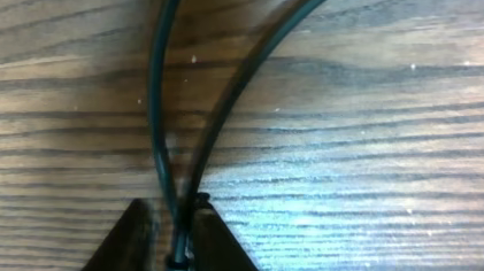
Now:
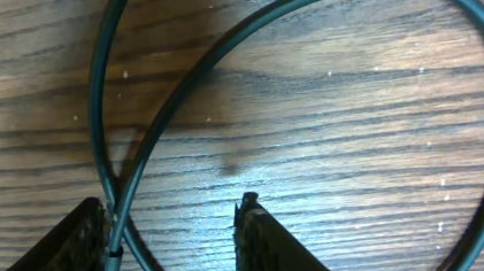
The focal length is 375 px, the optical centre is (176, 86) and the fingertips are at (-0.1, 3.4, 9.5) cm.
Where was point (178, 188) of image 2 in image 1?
[239, 180]
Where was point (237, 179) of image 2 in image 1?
[302, 174]
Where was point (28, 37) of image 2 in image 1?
[97, 17]
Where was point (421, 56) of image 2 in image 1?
out of view
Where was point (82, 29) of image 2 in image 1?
[151, 10]
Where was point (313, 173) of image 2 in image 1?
[385, 173]
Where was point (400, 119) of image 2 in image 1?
out of view
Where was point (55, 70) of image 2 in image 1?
[122, 52]
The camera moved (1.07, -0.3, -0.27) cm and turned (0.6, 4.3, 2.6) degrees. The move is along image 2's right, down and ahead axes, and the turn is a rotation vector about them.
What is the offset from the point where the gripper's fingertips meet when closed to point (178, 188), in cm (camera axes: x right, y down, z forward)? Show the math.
In image 1: (239, 180)
Lens distortion: small
Without the rotation = (239, 180) rotated by (-0.6, -4.3, -2.6) degrees = (215, 181)
Shift in x = 215 − 178 = 37 px
Pixels from centre = 215 − 176 = 39 px
Depth = (focal length × move right − pixels from centre × move ahead) ÷ shift = (375 × 1.07 − 39 × (-0.27)) ÷ 37 = (401.25 − (-10.53)) ÷ 37 = 411.78 ÷ 37 = 11.1 cm
Right of the camera = (x − centre x) × depth ÷ focal length = (178 − 176) × 11.1 ÷ 375 = 0.1 cm
Down from the camera = (y − centre y) × depth ÷ focal length = (188 − 86) × 11.1 ÷ 375 = 3.0 cm
From the fingertips = (right, down, depth) − fingertips = (0.1, 3.0, 11.1) − (-0.1, 3.4, 9.5) = (0.2, -0.4, 1.6) cm
Is that point where the fingertips would close? no
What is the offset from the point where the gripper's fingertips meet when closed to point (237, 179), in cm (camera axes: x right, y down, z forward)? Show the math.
In image 1: (302, 174)
Lens distortion: small
Without the rotation = (302, 174) rotated by (-0.6, -4.3, -2.6) degrees = (275, 171)
Shift in x = 275 − 237 = 38 px
Pixels from centre = 275 − 176 = 99 px
Depth = (focal length × move right − pixels from centre × move ahead) ÷ shift = (375 × 1.07 − 99 × (-0.27)) ÷ 38 = (401.25 − (-26.73)) ÷ 38 = 427.98 ÷ 38 = 11.3 cm
Right of the camera = (x − centre x) × depth ÷ focal length = (237 − 176) × 11.3 ÷ 375 = 1.8 cm
Down from the camera = (y − centre y) × depth ÷ focal length = (179 − 86) × 11.3 ÷ 375 = 2.8 cm
From the fingertips = (right, down, depth) − fingertips = (1.8, 2.8, 11.3) − (-0.1, 3.4, 9.5) = (1.9, -0.6, 1.8) cm
Is that point where the fingertips would close? no
